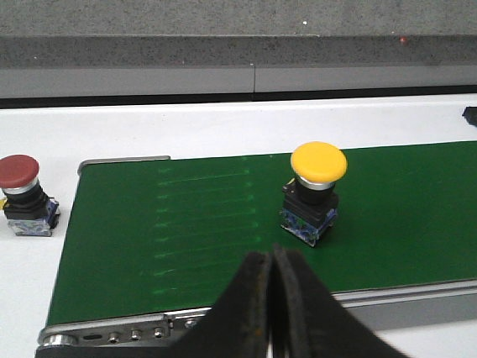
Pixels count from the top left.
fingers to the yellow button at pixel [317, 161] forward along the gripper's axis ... 176 mm
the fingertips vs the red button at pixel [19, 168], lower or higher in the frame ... lower
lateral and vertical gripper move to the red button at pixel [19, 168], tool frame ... 208 mm left, 39 mm down
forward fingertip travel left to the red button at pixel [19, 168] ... 242 mm
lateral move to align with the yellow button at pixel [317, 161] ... 36 mm right
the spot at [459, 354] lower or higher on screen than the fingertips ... lower
